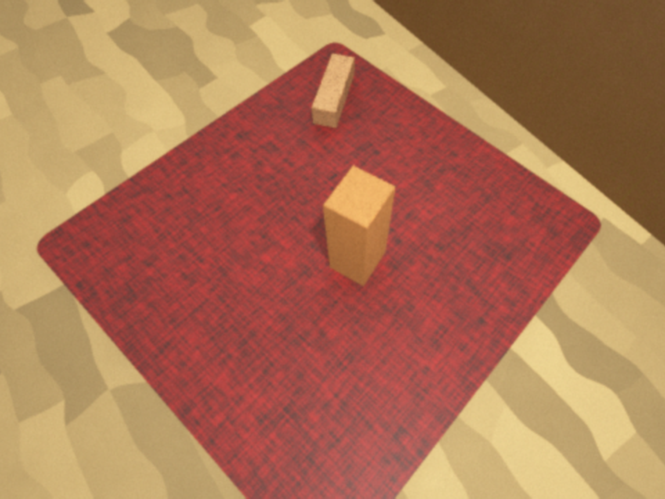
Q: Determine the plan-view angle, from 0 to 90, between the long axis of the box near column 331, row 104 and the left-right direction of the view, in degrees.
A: 75 degrees
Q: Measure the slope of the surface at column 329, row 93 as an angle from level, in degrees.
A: 0 degrees
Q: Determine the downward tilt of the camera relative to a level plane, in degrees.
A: 63 degrees
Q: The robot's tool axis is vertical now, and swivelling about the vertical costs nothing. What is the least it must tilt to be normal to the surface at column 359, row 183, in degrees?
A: 0 degrees
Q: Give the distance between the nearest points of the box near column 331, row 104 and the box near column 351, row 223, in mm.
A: 107 millimetres
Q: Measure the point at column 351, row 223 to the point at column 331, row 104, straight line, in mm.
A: 164 millimetres
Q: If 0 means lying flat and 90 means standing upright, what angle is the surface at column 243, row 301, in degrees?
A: 0 degrees
